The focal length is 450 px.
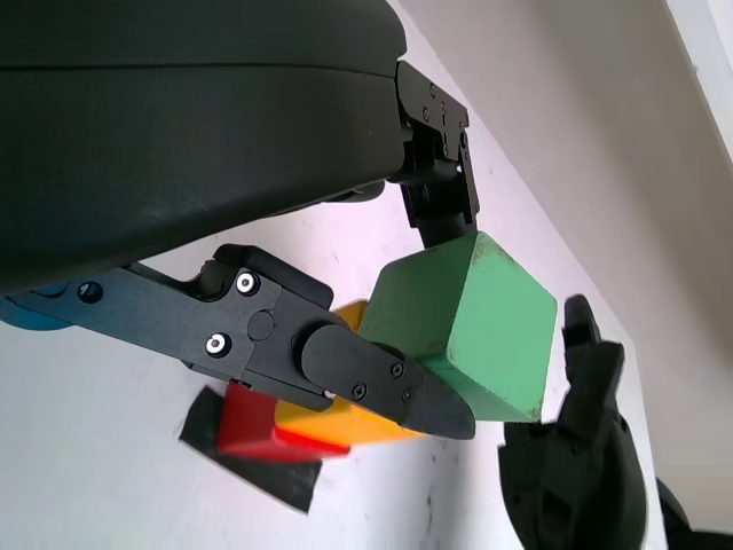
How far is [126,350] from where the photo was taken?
20.6 cm

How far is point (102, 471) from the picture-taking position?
0.182 m

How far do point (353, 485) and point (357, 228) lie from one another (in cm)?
17.7

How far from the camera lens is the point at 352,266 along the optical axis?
1.070 ft

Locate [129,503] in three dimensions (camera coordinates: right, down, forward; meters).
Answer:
(-0.098, 0.097, 0.186)

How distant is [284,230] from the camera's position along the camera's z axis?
0.289 metres

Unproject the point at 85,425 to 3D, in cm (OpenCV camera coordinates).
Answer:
(-11.6, 6.4, 18.3)

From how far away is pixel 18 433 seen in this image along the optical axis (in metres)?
0.167

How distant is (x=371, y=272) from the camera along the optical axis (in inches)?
13.39

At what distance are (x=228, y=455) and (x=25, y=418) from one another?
8.9cm

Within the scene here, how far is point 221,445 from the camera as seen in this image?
21.9cm

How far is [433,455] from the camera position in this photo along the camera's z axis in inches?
13.16

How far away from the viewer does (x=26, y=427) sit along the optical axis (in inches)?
6.68

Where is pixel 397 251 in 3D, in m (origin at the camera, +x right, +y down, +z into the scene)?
(0.026, -0.016, 0.370)
